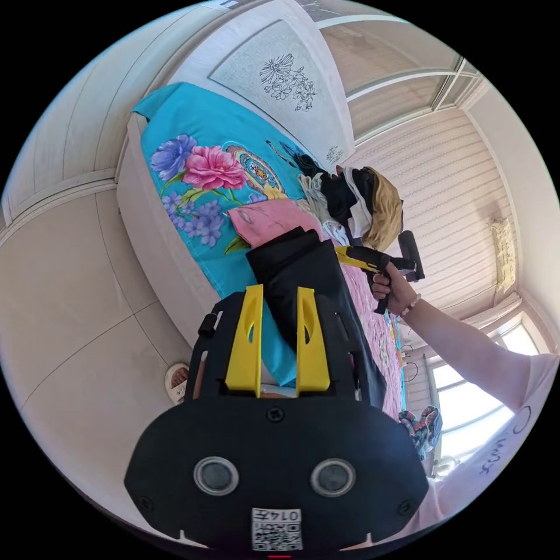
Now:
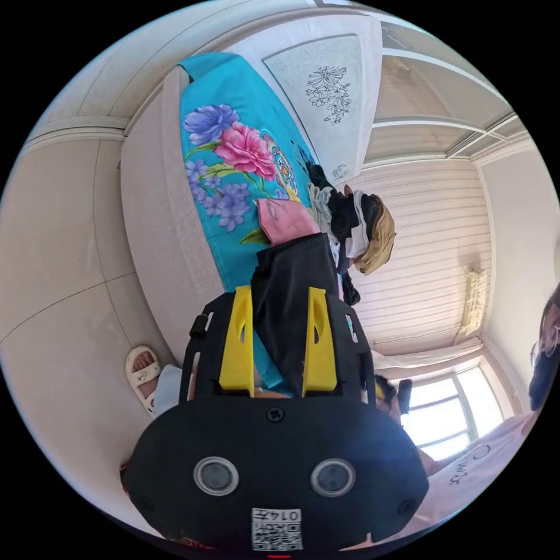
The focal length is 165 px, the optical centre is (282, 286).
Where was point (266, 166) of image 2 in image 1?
[235, 176]
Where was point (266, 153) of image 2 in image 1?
[232, 163]
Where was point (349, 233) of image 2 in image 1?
[349, 213]
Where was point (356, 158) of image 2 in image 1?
[345, 136]
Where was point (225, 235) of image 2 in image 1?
[209, 251]
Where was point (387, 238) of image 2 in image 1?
[392, 208]
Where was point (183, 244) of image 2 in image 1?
[180, 267]
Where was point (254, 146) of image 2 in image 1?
[218, 162]
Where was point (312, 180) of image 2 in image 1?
[304, 171]
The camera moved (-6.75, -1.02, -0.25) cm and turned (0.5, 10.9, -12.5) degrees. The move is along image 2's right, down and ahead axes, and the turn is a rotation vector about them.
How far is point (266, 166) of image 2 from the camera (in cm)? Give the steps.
Same point in image 1: (235, 176)
Lens distortion: too large to triangulate
Depth ≈ 27.2 cm
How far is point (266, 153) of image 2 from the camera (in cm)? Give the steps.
Same point in image 1: (232, 163)
Lens distortion: too large to triangulate
Depth ≈ 28.2 cm
